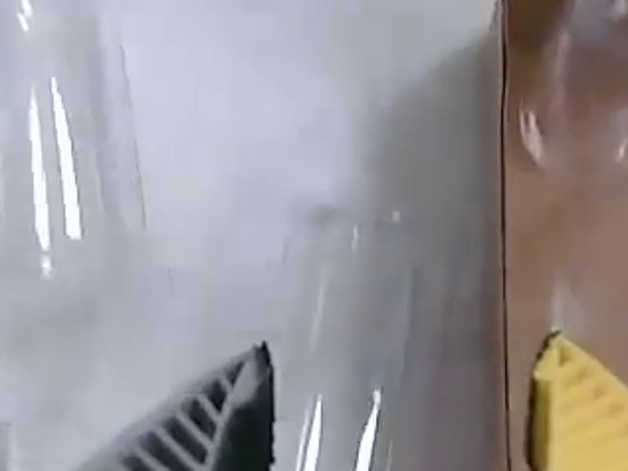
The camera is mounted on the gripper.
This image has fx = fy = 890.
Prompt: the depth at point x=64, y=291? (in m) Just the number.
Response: 0.237

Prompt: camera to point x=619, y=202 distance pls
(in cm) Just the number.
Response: 23.6

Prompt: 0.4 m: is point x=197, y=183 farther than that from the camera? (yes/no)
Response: No.

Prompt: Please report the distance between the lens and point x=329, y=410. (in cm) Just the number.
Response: 22.7

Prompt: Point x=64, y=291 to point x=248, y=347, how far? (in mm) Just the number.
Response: 51

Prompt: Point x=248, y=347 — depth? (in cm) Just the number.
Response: 23.1

